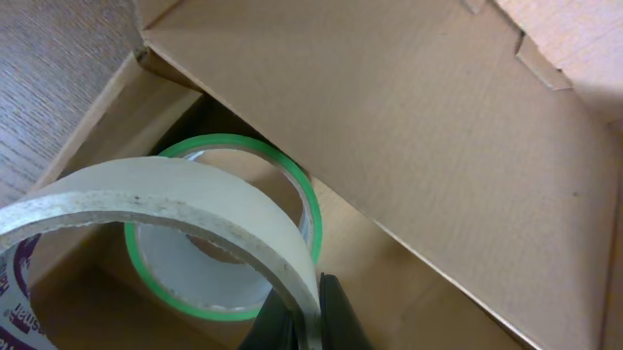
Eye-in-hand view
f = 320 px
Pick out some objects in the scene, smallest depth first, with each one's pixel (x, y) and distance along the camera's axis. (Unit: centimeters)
cardboard box: [423, 117], 11.5 cm
cardboard box: [581, 39], 14.6 cm
cardboard box: [87, 290], 17.4 cm

